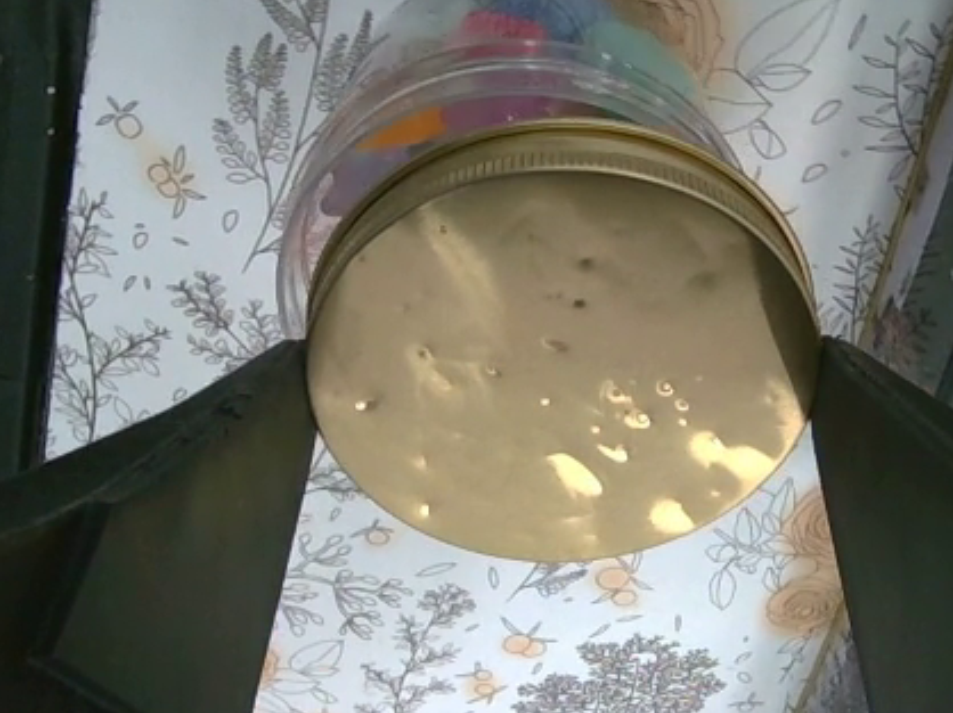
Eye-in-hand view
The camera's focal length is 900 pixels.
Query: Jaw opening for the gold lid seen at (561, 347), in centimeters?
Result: Around 7.7cm
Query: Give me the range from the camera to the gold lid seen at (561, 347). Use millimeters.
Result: Around 135mm
